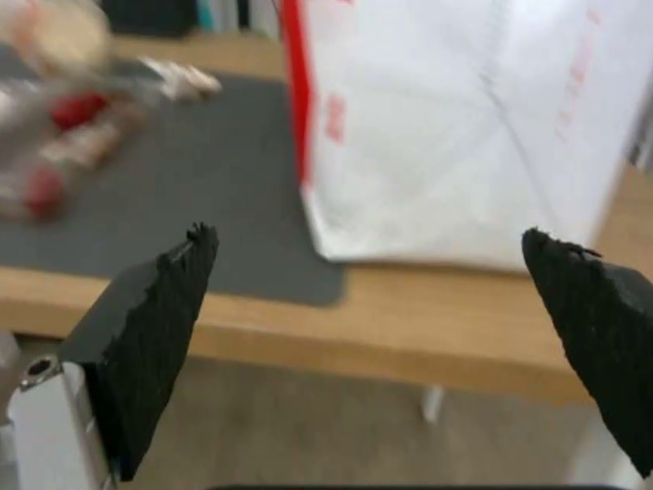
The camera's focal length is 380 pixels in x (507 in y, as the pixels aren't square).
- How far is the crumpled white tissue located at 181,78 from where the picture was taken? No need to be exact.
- 47 cm
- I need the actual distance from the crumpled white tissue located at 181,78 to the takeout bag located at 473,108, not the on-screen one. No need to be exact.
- 38 cm
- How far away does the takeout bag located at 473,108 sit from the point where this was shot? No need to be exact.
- 23 cm
